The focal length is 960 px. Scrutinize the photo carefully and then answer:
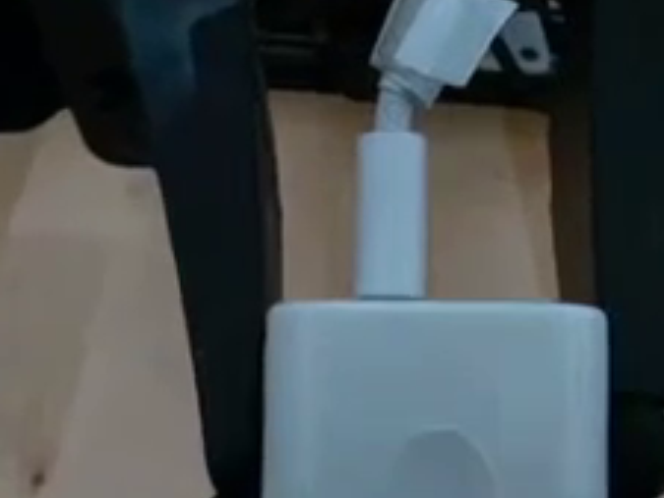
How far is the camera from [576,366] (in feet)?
0.292

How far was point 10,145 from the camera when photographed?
0.428 metres

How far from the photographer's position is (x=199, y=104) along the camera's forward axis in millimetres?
109

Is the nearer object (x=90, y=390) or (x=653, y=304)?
(x=653, y=304)

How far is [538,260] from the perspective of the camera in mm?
399

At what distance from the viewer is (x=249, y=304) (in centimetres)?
10.1

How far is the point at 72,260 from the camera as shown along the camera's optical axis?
375mm

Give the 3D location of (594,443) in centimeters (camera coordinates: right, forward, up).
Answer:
(2.4, 8.8, -1.8)

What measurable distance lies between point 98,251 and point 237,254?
289mm

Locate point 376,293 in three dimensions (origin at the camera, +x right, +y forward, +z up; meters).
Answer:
(0.004, 0.097, -0.005)

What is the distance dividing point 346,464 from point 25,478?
0.775 feet

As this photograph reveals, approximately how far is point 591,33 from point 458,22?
1.6 cm

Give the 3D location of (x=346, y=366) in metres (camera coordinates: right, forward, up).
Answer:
(0.001, 0.090, -0.011)

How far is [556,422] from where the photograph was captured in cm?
8.8

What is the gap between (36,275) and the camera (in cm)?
36.7

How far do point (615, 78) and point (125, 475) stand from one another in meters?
0.236

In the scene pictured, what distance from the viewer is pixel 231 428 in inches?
3.89

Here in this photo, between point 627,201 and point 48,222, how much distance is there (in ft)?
1.061

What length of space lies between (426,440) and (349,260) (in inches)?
11.80
